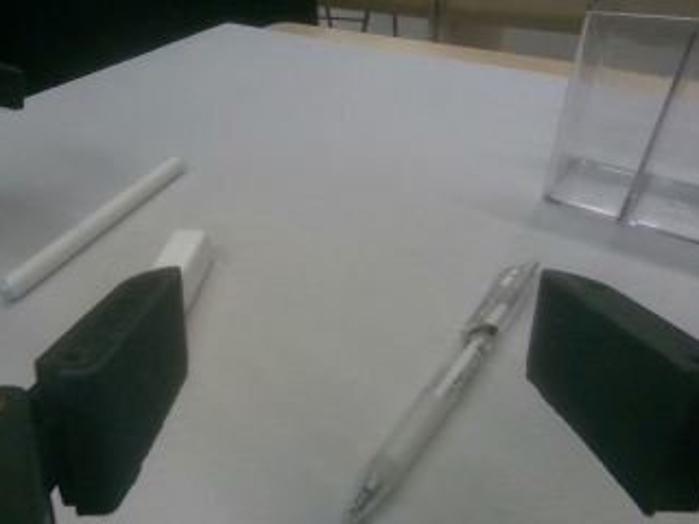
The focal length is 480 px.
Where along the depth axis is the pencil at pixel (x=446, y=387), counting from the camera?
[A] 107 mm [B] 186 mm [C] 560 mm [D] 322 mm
[B] 186 mm
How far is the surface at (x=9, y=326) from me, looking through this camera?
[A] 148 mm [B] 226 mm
[B] 226 mm
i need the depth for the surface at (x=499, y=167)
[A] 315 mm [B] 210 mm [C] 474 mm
[A] 315 mm
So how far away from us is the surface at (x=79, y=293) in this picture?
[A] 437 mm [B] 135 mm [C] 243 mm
[C] 243 mm
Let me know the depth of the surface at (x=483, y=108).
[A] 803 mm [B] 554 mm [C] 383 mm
[C] 383 mm
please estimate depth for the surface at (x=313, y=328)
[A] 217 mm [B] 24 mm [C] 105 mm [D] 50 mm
[A] 217 mm
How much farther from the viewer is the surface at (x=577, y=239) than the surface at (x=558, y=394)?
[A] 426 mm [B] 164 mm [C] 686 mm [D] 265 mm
[B] 164 mm
